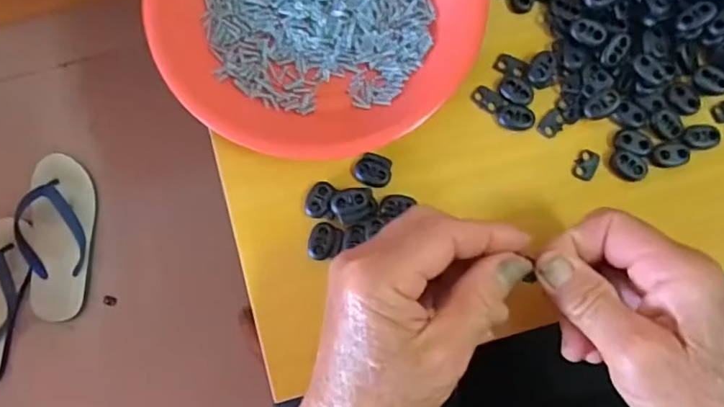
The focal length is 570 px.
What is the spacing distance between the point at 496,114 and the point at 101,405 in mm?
713

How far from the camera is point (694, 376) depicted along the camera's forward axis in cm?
22.9

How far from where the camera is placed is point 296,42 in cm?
34.6

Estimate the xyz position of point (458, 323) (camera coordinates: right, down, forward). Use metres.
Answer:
(0.041, 0.052, 0.249)

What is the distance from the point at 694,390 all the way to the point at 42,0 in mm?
928

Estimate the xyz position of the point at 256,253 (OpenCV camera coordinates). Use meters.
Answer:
(-0.061, 0.029, 0.334)

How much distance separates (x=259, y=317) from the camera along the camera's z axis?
1.078 ft

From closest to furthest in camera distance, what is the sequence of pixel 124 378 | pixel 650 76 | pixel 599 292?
pixel 599 292 < pixel 650 76 < pixel 124 378

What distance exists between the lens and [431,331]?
0.25m

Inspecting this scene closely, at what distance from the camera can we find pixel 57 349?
30.94 inches

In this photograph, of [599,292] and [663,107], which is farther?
[663,107]

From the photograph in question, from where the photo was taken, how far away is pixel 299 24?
34.7 centimetres

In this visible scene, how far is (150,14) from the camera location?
1.079 ft

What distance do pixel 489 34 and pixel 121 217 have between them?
64.7 centimetres

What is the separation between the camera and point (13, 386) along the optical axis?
77.7 centimetres

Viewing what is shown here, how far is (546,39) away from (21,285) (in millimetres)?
754

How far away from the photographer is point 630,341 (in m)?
0.23

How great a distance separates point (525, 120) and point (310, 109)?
0.13m

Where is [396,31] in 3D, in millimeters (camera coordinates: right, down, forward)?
(21, -104, 349)

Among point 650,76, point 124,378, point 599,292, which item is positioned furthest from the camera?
point 124,378

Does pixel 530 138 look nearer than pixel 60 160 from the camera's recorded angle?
Yes

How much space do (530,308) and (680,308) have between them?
9.9 centimetres

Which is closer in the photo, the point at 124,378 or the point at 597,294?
the point at 597,294
